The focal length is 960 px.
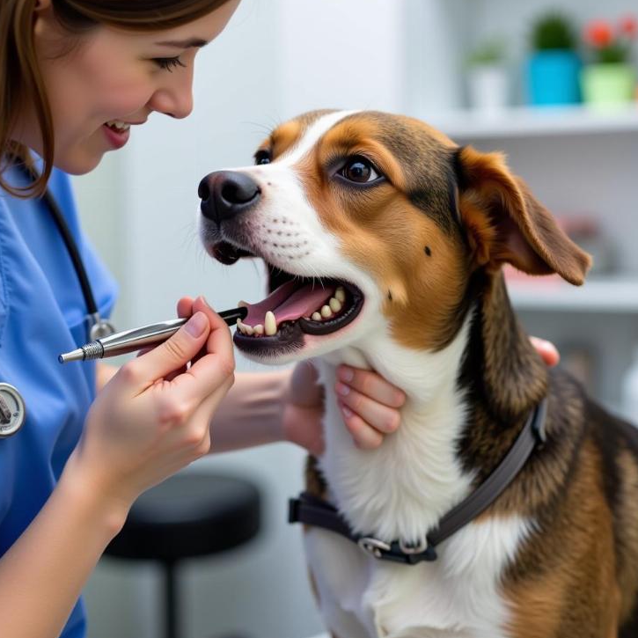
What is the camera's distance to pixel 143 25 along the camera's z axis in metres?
0.89

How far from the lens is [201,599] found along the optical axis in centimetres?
310

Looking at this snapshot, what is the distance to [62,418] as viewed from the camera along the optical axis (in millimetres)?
1053

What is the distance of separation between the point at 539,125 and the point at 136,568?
1847 mm

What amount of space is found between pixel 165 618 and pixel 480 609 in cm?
177

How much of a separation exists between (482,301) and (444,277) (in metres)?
0.06

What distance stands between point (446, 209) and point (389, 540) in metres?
0.39

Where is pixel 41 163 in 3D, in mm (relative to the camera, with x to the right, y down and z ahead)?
(-346, -194, 1195)

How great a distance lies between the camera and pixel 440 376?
1129mm

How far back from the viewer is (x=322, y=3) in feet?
8.45

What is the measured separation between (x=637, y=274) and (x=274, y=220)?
1.84 meters

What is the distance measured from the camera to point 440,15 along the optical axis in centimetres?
263

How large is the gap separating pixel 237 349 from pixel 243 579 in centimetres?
213

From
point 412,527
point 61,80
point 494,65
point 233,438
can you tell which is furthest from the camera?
point 494,65

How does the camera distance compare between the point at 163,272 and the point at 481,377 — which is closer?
the point at 481,377

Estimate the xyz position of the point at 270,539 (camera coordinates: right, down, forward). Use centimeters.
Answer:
(-15, 68, 294)

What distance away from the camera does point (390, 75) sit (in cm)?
249

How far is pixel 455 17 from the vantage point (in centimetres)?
270

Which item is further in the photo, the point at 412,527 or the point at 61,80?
the point at 412,527

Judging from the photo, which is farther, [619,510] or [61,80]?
[619,510]

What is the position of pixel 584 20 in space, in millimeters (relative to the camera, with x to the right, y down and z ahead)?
(721, -809, 2591)

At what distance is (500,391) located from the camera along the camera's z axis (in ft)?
3.68

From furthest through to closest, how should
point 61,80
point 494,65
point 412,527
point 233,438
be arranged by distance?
point 494,65 > point 233,438 > point 412,527 > point 61,80
